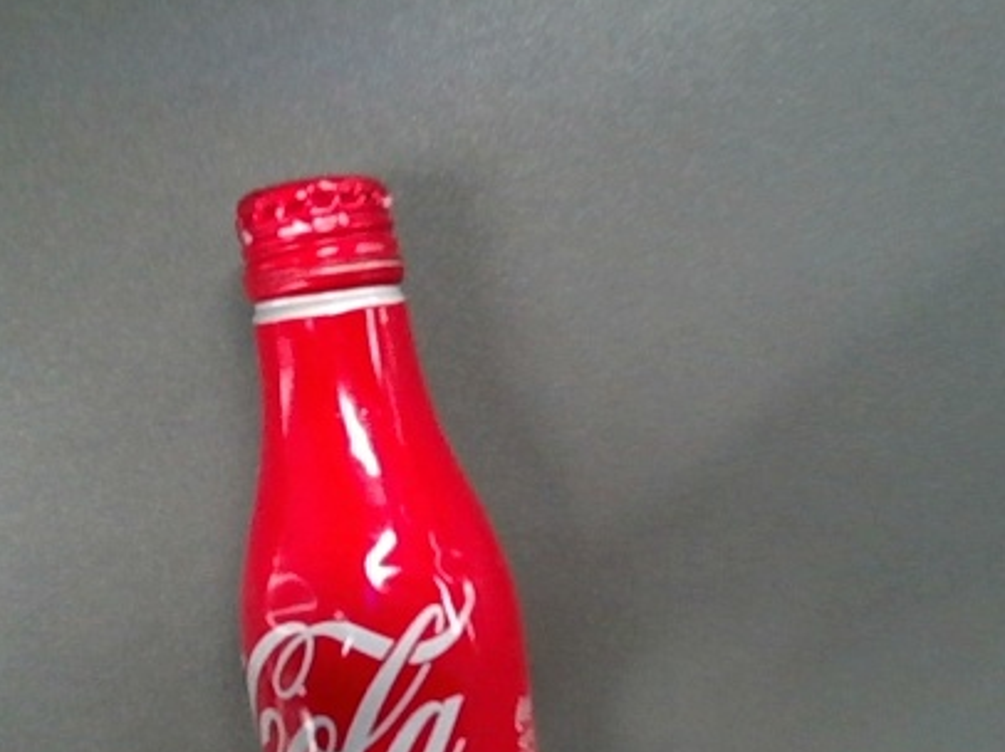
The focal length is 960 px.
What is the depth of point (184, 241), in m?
0.19
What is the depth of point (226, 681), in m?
0.20
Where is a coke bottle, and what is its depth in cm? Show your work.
Pixel: (379, 614)
Edges: (246, 664), (521, 627)
Apparent size = √((521 - 246)² + (664 - 627)²) = 277 px
True size ≈ 4.8 cm
Distance = focal length × true size / apparent size = 960 × 4.8 / 277 = 16.6 cm
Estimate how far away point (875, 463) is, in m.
0.20
